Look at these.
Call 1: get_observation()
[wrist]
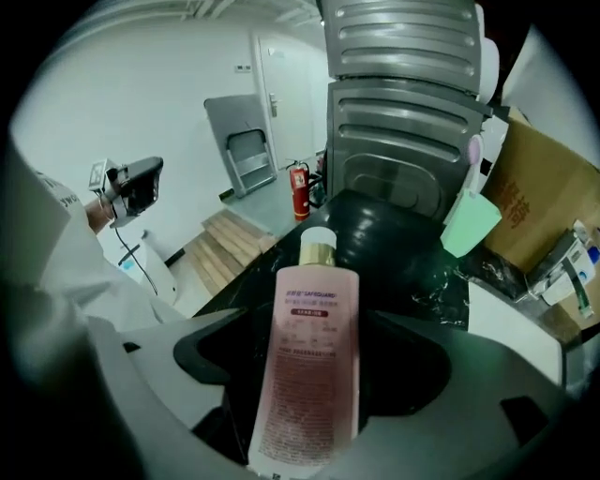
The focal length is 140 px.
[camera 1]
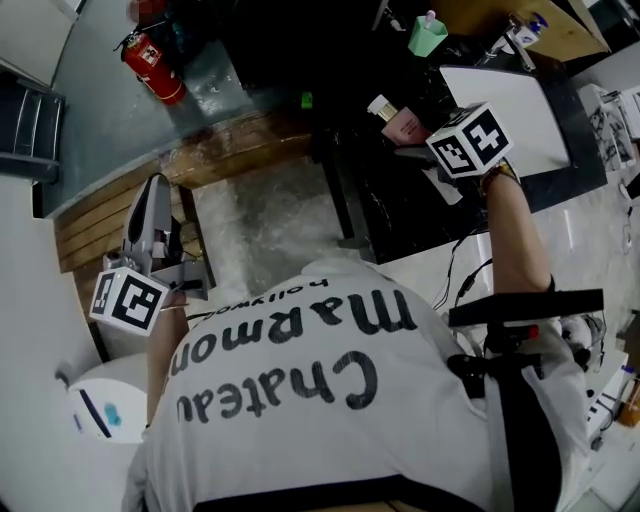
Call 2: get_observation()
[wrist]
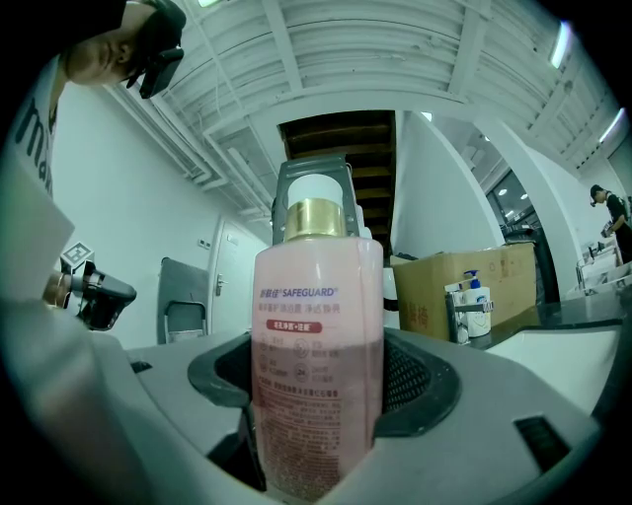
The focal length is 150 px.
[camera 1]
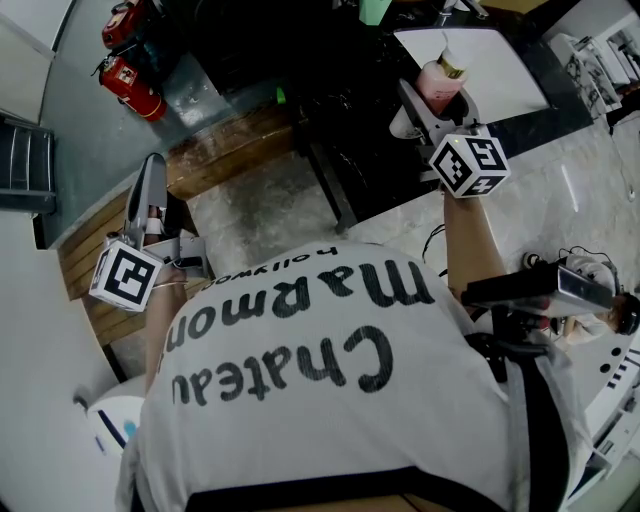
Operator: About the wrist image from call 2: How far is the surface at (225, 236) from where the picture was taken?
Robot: 88.5in
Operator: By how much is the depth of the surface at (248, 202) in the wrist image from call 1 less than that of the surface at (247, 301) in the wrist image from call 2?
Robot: 44.7in
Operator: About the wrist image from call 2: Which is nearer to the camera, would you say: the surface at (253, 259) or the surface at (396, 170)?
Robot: the surface at (396, 170)
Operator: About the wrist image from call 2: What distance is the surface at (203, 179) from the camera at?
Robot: 62.2in
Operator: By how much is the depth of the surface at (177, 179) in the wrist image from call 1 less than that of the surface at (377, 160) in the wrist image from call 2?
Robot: 22.8in
